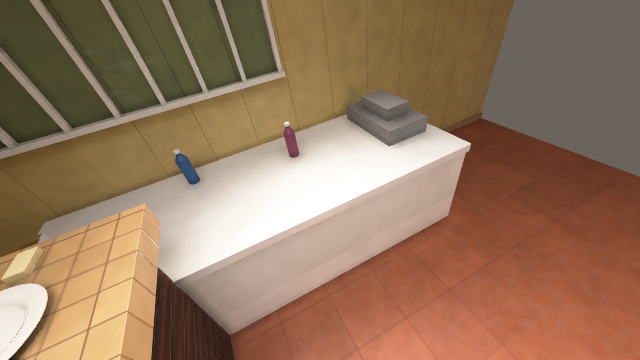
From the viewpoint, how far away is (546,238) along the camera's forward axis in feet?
4.888

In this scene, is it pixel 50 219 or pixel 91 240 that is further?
pixel 50 219

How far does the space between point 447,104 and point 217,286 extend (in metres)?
2.410

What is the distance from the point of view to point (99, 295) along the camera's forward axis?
22.45 inches

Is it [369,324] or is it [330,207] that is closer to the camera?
[330,207]

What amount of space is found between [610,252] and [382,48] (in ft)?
6.009

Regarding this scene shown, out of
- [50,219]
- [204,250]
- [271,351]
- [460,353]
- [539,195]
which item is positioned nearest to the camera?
[204,250]

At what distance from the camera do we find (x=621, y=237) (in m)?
1.428

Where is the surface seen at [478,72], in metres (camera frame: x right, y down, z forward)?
(1.488, -1.009, 2.278)

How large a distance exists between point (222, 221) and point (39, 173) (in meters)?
1.010

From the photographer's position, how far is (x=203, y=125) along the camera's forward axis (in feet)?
4.821

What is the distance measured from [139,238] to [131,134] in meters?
0.919

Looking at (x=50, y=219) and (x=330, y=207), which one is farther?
(x=50, y=219)

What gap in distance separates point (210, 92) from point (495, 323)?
6.189ft

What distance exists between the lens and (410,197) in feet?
4.526

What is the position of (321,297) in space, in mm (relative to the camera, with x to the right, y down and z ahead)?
(9, 683, 1411)

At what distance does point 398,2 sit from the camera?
1.591 m

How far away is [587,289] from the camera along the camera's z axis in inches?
49.12

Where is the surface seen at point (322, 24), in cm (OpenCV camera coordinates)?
(1.5, -93.6, 146.0)

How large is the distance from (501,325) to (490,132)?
1.900m

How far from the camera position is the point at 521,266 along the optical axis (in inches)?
54.45

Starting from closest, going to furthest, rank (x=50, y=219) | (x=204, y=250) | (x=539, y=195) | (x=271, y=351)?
(x=204, y=250) < (x=271, y=351) < (x=50, y=219) < (x=539, y=195)

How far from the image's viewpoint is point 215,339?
1060 millimetres
